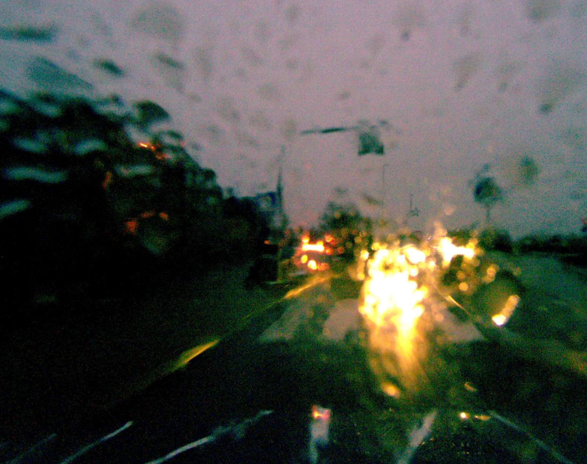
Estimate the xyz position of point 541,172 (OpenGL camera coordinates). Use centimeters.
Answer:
(683, 164, -839)

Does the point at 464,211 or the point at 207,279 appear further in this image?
the point at 207,279

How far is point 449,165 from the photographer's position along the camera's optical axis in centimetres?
948

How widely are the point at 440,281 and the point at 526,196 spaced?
14.8ft

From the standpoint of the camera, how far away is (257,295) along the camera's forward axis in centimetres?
1063

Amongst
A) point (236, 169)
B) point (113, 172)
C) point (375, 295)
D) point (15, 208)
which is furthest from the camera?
point (113, 172)

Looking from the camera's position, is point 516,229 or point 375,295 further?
point 375,295

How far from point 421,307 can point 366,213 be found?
39.2 m

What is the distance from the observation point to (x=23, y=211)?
20756mm

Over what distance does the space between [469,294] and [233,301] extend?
676 cm

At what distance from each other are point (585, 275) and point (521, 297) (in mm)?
5293

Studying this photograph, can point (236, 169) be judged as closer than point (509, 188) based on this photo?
No

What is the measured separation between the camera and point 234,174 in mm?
11959

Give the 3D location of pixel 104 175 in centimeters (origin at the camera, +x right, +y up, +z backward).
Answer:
(-1197, 356, -2244)

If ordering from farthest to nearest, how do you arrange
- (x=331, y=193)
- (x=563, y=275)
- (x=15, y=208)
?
(x=15, y=208)
(x=331, y=193)
(x=563, y=275)

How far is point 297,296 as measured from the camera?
11.2 m

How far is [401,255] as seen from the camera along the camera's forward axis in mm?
18890

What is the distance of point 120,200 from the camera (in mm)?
23620

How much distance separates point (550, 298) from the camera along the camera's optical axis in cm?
826

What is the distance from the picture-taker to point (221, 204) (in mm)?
35390

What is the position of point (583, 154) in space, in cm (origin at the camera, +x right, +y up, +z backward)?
(362, 97, -378)

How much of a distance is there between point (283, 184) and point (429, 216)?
522 centimetres

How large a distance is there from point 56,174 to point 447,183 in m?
21.9
